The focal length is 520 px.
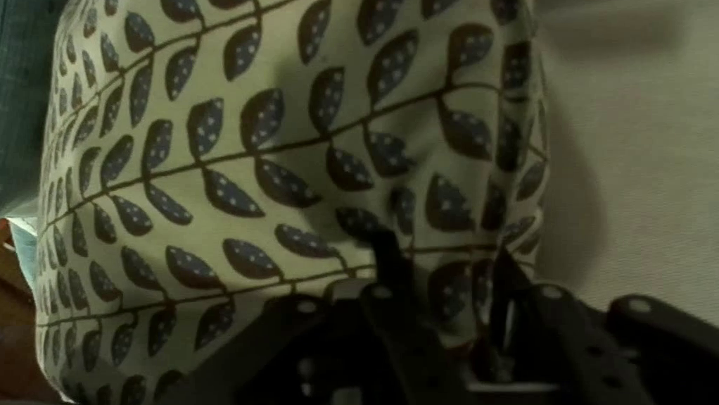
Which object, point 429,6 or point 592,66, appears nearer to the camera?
point 429,6

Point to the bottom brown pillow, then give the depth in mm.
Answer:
(259, 154), 157 mm

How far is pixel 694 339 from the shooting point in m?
0.11

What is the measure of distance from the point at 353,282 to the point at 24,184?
0.969ft

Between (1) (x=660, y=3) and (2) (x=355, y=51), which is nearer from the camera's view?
(2) (x=355, y=51)

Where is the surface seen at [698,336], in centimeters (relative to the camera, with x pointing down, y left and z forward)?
(2.8, -7.1, 11.0)

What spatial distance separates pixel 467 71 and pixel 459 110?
0.01 m

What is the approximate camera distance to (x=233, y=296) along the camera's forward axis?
0.547ft

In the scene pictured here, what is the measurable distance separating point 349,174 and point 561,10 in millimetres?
204

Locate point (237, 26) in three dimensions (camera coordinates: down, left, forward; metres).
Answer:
(-0.054, 0.037, 0.158)

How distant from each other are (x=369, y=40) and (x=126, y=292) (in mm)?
128

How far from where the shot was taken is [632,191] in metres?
0.22

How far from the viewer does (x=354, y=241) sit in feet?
0.50

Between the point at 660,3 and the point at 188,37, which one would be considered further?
the point at 660,3

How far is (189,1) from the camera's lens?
16.7 cm

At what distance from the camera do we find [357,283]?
14.6 cm

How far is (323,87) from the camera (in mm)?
150

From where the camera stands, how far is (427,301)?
138 millimetres
